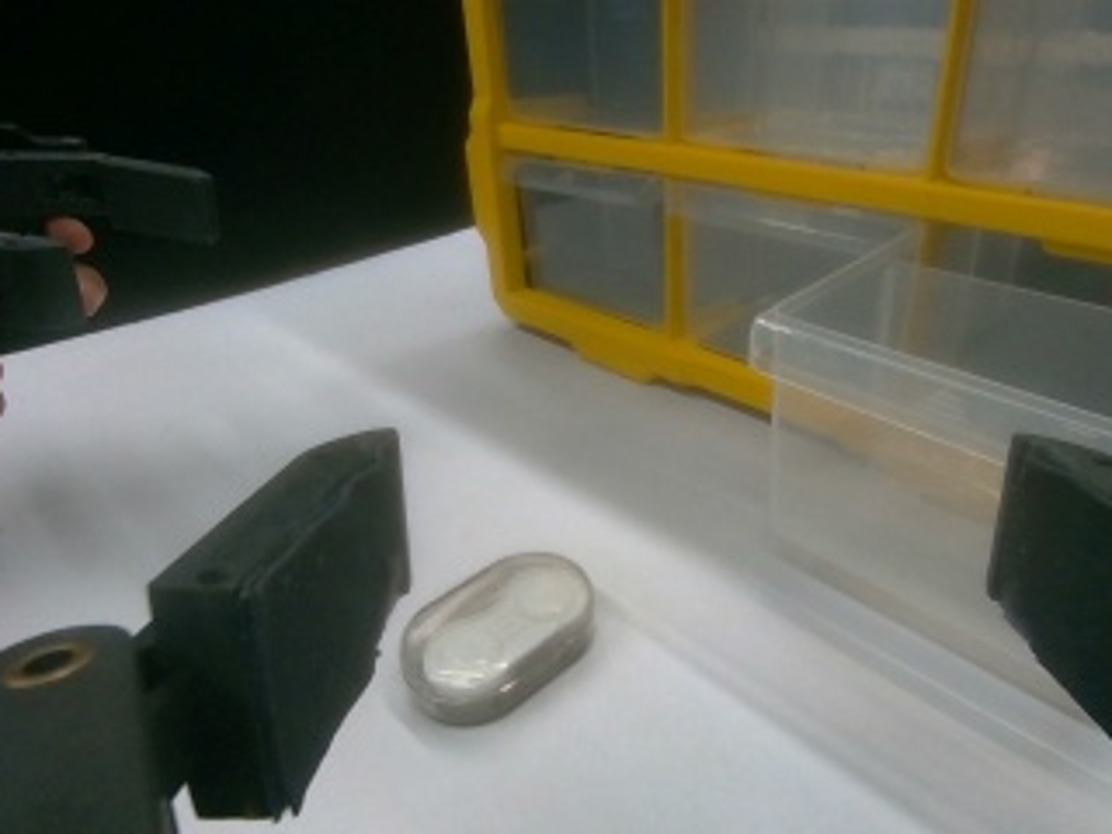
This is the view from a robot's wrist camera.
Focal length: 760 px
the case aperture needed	4.2cm
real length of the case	6.4cm
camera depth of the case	22.3cm
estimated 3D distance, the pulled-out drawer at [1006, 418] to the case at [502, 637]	14.9cm
